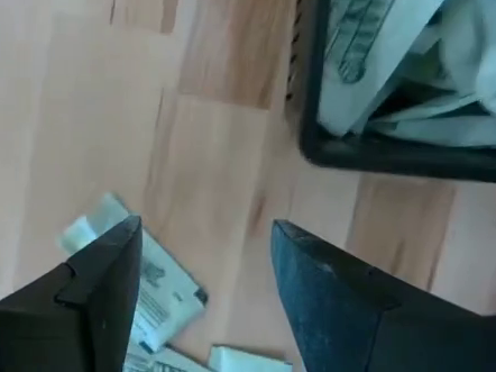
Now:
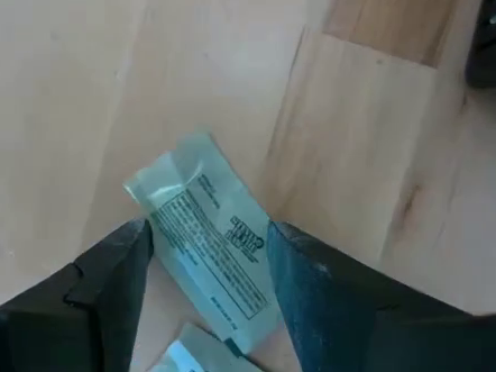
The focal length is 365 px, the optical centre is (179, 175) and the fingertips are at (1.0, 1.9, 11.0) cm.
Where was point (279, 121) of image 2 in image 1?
[153, 163]
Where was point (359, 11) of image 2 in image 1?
[204, 76]
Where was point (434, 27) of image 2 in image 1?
[262, 80]
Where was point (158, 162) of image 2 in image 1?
[77, 223]
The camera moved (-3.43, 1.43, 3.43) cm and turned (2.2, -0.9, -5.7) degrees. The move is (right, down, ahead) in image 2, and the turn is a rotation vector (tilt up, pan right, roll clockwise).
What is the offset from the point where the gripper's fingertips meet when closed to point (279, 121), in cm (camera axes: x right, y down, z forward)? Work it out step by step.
Same point in image 1: (153, 163)
Lens distortion: small
Corrected for the turn = (153, 163) rotated by (-2.2, 0.9, 5.7) degrees = (159, 175)
Parallax in x = 159 − 279 = -120 px
Pixels from centre = 159 − 179 = -20 px
Depth = (focal length × move right − pixels from centre × move ahead) / parallax = (365 × (-3.43) − (-20) × 3.43) / (-120) = (-1251.95 − (-68.6)) / (-120) = -1183.35 / (-120) = 9.9 cm
Right of the camera = (x − centre x) × depth / focal length = (279 − 179) × 9.9 / 365 = 2.7 cm
Down from the camera = (y − centre y) × depth / focal length = (121 − 175) × 9.9 / 365 = -1.5 cm
From the fingertips = (right, down, depth) − fingertips = (2.7, -1.5, 9.9) − (1.0, 1.9, 11.0) = (1.7, -3.4, -1.1) cm
Is that point where the fingertips would close? no
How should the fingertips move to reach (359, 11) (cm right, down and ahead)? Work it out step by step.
Same point in image 1: (204, 76)
Lens distortion: small
Corrected for the turn = (204, 76) rotated by (-2.2, 0.9, 5.7) degrees = (218, 94)
Parallax in x = 218 − 359 = -141 px
Pixels from centre = 218 − 179 = 39 px
Depth = (focal length × move right − pixels from centre × move ahead) / parallax = (365 × (-3.43) − 39 × 3.43) / (-141) = (-1251.95 − 133.77) / (-141) = -1385.72 / (-141) = 9.8 cm
Right of the camera = (x − centre x) × depth / focal length = (359 − 179) × 9.8 / 365 = 4.8 cm
Down from the camera = (y − centre y) × depth / focal length = (11 − 175) × 9.8 / 365 = -4.4 cm
From the fingertips = (right, down, depth) − fingertips = (4.8, -4.4, 9.8) − (1.0, 1.9, 11.0) = (3.8, -6.3, -1.2) cm
Is that point where the fingertips would close? no
